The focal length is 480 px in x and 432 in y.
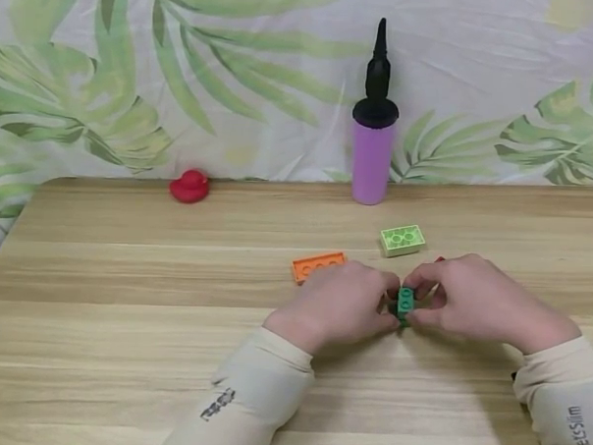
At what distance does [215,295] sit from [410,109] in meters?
0.329

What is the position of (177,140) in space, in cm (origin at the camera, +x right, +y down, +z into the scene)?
(-14.6, -11.3, 60.1)

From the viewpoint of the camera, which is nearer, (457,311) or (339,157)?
(457,311)

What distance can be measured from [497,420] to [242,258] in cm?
34.0

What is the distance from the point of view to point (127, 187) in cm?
69.2

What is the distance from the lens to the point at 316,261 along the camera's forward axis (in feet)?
1.892

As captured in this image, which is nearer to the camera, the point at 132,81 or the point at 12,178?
the point at 132,81

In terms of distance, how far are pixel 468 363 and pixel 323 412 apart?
162 millimetres

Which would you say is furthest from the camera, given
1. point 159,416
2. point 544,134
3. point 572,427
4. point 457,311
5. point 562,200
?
point 562,200

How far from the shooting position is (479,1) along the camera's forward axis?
1.339ft

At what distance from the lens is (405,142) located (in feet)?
1.958

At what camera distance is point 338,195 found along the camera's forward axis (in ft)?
2.195

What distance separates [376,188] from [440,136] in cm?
11.1

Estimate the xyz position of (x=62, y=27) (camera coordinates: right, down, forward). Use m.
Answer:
(-0.201, -0.187, 0.424)

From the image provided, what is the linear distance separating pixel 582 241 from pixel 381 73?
36.4cm

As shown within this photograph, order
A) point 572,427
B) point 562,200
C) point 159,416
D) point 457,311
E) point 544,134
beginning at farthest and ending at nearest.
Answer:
point 562,200 → point 544,134 → point 159,416 → point 457,311 → point 572,427

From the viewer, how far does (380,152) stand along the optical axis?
56.3 centimetres

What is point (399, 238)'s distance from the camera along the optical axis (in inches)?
22.87

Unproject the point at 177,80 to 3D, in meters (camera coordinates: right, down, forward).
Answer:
(-0.121, -0.161, 0.493)

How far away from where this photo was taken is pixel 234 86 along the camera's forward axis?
1.697 feet

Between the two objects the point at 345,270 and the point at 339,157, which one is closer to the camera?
the point at 345,270

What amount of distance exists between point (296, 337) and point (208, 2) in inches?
13.16

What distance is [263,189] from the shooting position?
676mm
